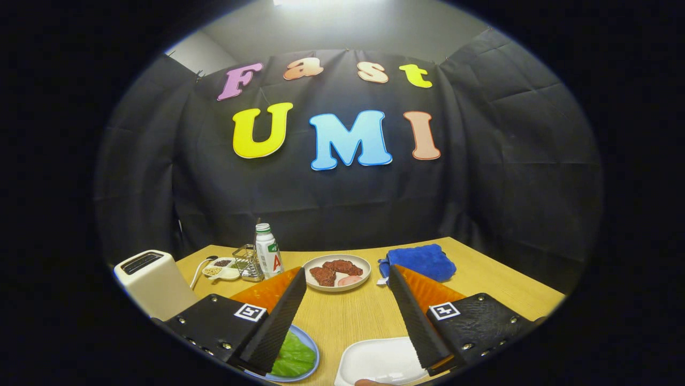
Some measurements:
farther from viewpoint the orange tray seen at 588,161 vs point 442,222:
orange tray not visible
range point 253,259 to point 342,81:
968 mm
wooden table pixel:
353,316
